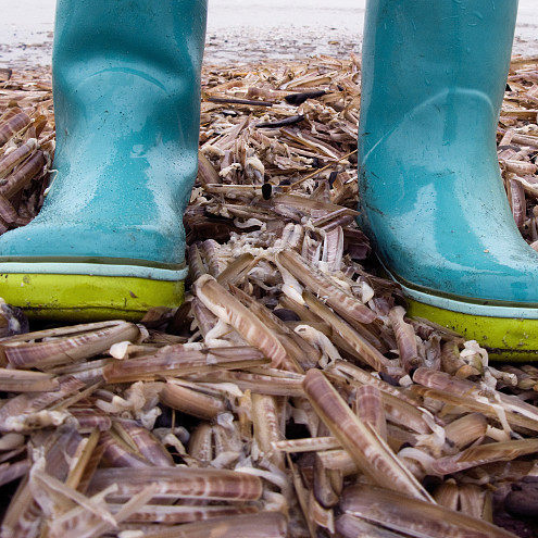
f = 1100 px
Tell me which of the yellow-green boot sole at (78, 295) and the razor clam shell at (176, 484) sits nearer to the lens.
razor clam shell

